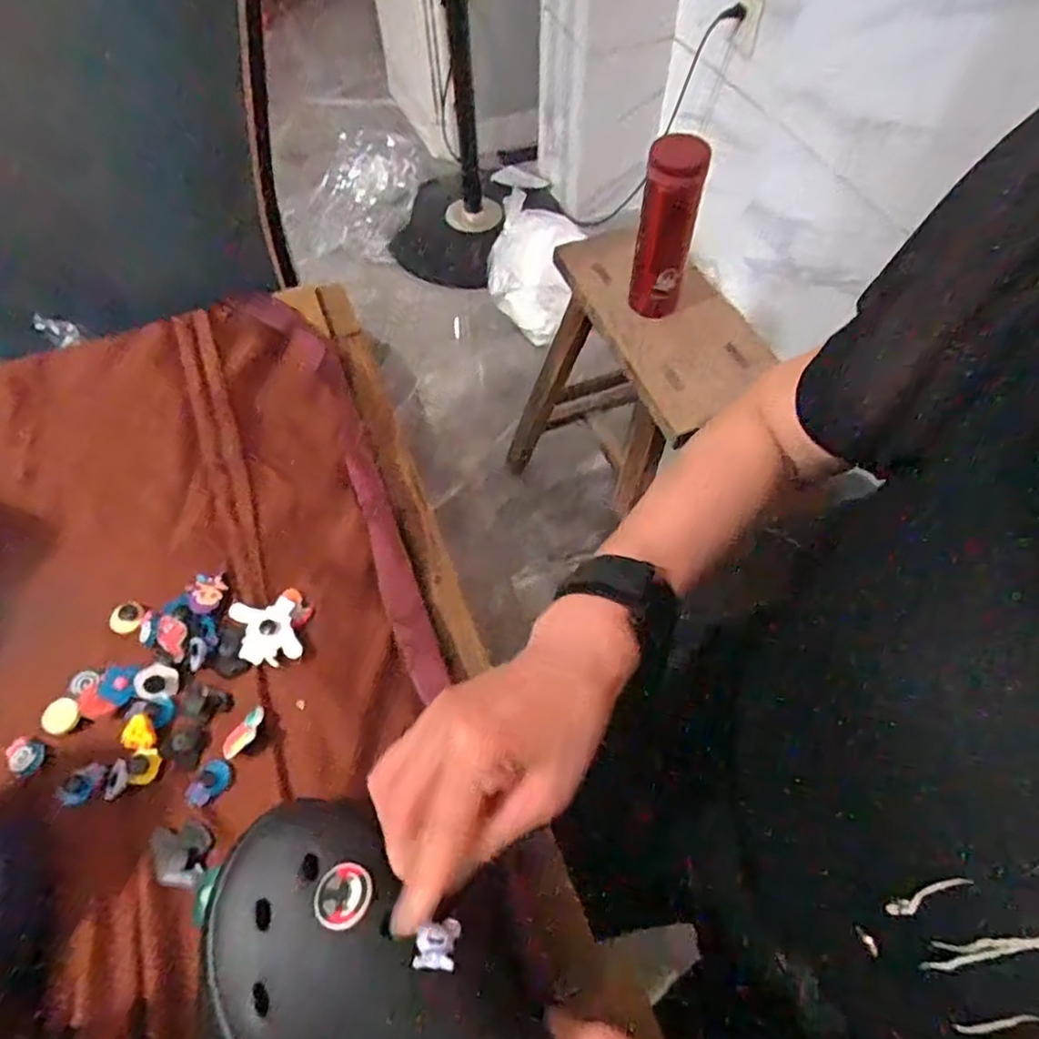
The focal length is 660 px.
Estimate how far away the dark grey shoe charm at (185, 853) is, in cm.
36.1
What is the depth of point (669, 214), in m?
0.704
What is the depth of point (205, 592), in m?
0.438
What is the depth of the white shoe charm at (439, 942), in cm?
27.5
